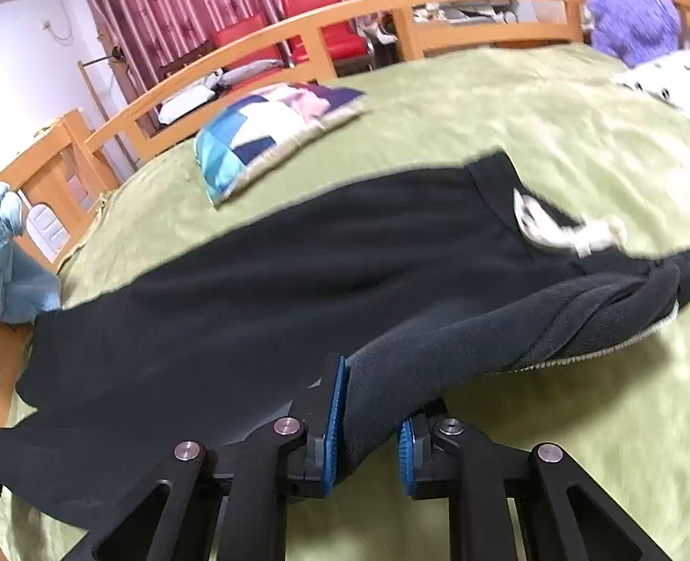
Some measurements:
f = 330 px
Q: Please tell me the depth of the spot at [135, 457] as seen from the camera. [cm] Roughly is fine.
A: 23 cm
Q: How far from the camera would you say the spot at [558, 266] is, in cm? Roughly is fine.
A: 22 cm
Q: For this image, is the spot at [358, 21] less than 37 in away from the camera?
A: No
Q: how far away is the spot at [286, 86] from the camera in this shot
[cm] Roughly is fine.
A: 64 cm
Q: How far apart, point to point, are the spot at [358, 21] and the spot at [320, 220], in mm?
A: 1941 mm
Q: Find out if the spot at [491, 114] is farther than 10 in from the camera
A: Yes
